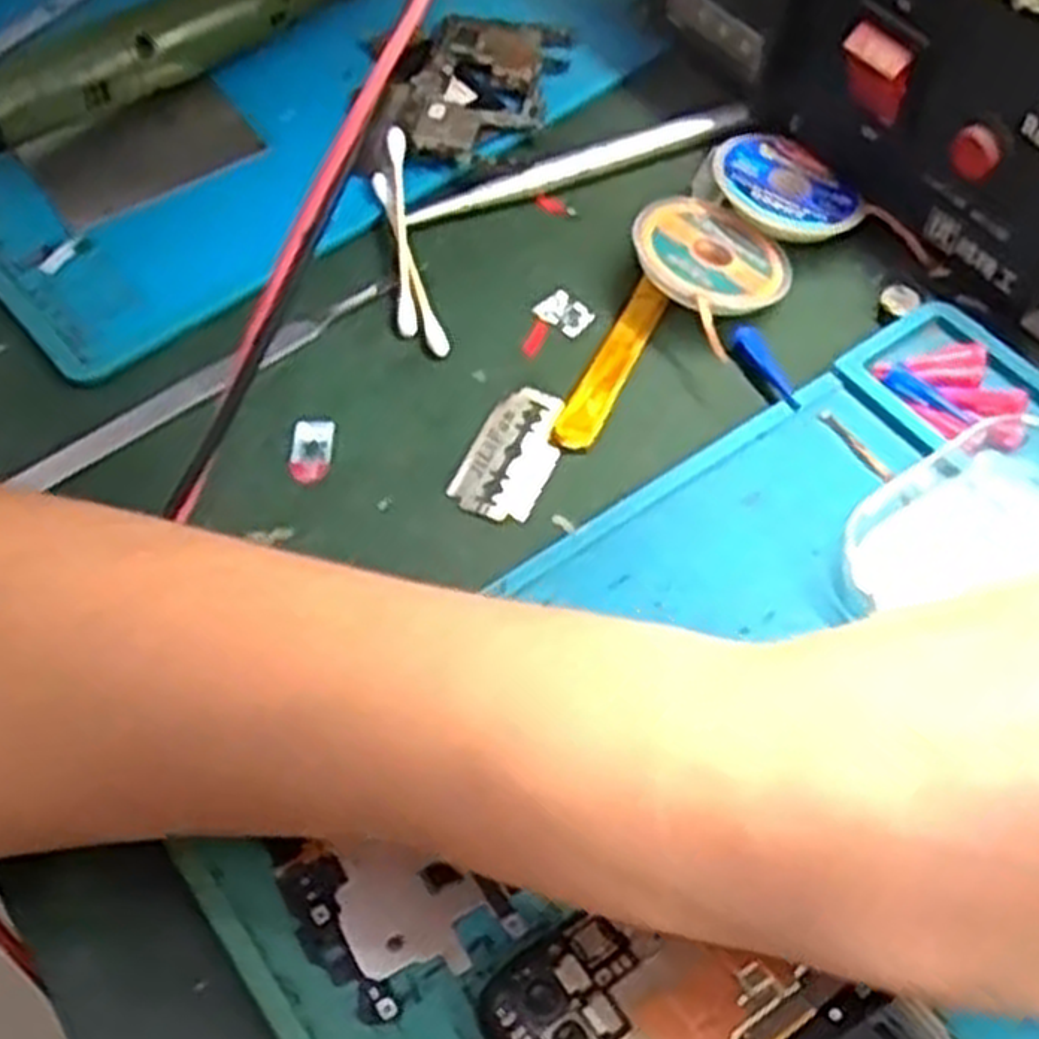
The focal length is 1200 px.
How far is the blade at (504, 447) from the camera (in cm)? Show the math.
Opposite edges: (545, 393), (480, 517)
True span ≈ 3.7 cm
Apparent span = sqrt((545 - 480)^2 + (517 - 393)^2) = 140 px
Distance = focal length * true span / apparent span = 1200 * 3.7 / 140 = 31.7 cm
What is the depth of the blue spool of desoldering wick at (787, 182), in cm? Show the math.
Opposite edges: (725, 140), (836, 237)
True span ≈ 4.3 cm
Apparent span = sqrt((836 - 725)^2 + (237 - 140)^2) = 147 px
Distance = focal length * true span / apparent span = 1200 * 4.3 / 147 = 35.1 cm
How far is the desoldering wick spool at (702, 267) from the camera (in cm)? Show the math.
Opposite edges: (653, 201), (761, 311)
True span ≈ 4.3 cm
Apparent span = sqrt((761 - 653)^2 + (311 - 201)^2) = 154 px
Distance = focal length * true span / apparent span = 1200 * 4.3 / 154 = 33.5 cm
